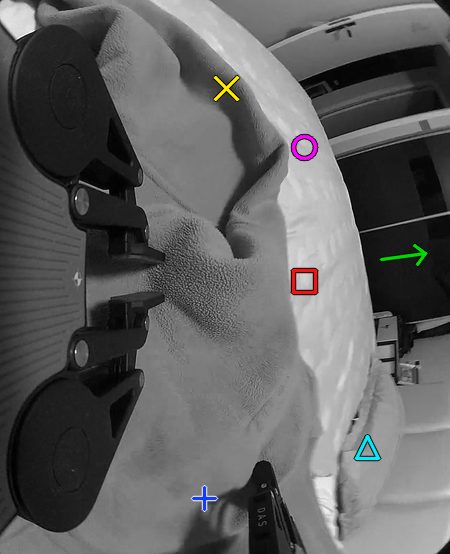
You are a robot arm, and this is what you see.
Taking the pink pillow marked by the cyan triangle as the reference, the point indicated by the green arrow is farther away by one thousand thirty-eight millimetres.
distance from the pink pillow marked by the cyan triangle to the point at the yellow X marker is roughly nine hundred eighty-nine millimetres
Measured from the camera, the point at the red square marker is four hundred sixty-one millimetres away.
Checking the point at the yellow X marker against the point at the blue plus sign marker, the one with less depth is the point at the blue plus sign marker.
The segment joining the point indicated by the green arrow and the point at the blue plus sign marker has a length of two thousand three hundred fifty-one millimetres.
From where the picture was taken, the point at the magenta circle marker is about six hundred seventy-five millimetres away.
